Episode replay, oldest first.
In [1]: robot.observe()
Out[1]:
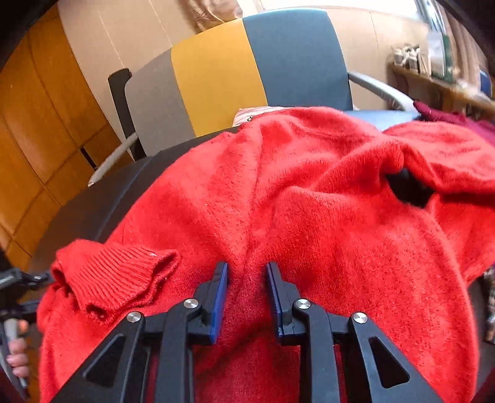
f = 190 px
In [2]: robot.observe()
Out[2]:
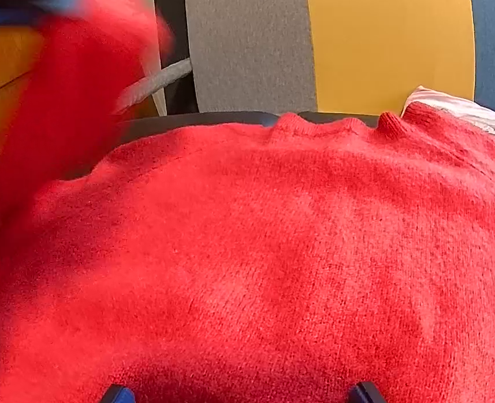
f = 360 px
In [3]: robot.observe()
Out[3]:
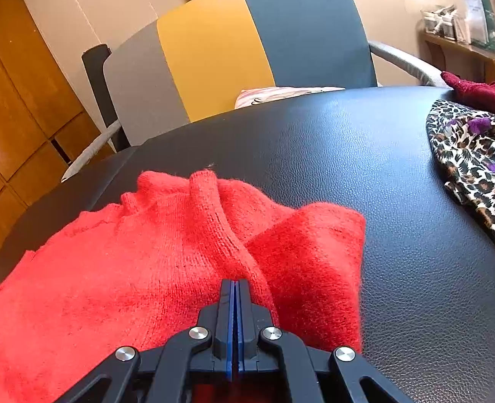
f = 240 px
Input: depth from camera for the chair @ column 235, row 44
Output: 27.9 inches
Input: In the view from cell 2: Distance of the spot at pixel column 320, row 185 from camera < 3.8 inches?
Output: no
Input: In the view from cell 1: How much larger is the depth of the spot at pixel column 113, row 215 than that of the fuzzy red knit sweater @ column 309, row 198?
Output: 6.1 inches
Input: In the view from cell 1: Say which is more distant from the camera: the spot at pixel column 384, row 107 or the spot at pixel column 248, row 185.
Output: the spot at pixel column 384, row 107
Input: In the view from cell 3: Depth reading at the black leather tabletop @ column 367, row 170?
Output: 7.6 inches
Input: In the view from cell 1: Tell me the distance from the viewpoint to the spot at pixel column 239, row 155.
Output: 6.5 inches
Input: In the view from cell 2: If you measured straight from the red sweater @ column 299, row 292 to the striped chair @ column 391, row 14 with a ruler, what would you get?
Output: 29.8 inches
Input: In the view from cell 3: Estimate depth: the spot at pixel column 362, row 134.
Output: 9.2 inches
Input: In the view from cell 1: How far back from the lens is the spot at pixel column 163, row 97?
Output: 29.1 inches
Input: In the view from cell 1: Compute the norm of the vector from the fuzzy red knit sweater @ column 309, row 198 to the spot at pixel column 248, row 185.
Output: 1.9 inches
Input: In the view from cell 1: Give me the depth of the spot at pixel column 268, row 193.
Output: 5.8 inches
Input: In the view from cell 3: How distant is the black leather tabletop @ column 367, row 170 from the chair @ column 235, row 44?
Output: 29.9 inches
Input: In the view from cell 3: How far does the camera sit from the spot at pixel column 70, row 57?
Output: 37.4 inches
